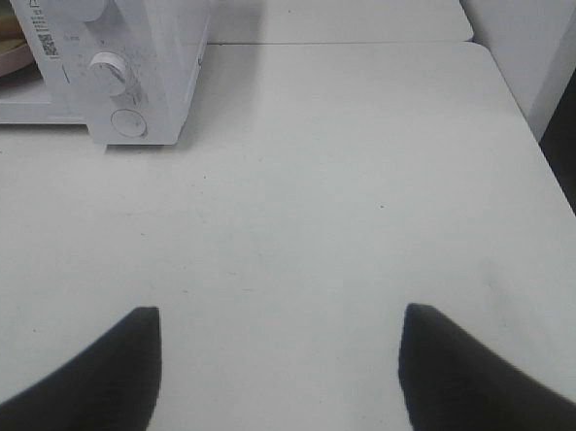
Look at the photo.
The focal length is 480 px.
Q: Relative to the gripper, is the microwave at pixel column 116, row 72 on the left? Return a boolean.
A: True
Q: Homework: in the wrist camera image, how far above or below the gripper axis is the microwave at pixel column 116, row 72 (metres)?
A: 0.034 m up
Q: Along the line the hand is pointing, how far ahead of the fingertips does the microwave at pixel column 116, row 72 lie (metres)?
A: 0.369 m
